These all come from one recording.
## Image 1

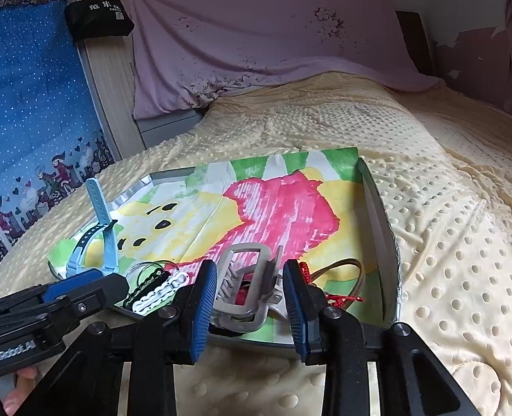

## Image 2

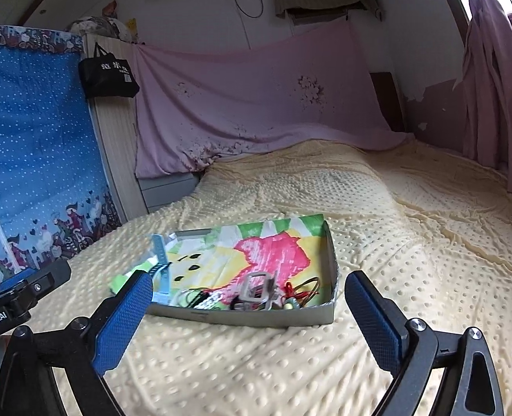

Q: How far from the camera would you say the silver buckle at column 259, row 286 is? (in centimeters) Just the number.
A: 29.6
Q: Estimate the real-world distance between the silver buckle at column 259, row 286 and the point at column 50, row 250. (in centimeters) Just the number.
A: 97.1
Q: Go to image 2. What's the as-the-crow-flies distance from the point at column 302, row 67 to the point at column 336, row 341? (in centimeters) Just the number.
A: 168.5
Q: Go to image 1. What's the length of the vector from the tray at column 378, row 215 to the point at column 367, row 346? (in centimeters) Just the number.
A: 15.1
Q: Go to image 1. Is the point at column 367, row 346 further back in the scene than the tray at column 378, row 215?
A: no
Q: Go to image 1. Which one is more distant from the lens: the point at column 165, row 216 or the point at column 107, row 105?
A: point at column 107, row 105
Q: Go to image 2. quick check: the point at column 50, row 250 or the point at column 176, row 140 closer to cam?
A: point at column 50, row 250
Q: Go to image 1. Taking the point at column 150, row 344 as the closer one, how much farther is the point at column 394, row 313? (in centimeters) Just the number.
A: 4.3
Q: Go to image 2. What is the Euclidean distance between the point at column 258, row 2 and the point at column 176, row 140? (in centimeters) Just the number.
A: 125.6
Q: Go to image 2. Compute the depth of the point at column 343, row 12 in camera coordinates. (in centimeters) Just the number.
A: 124.7
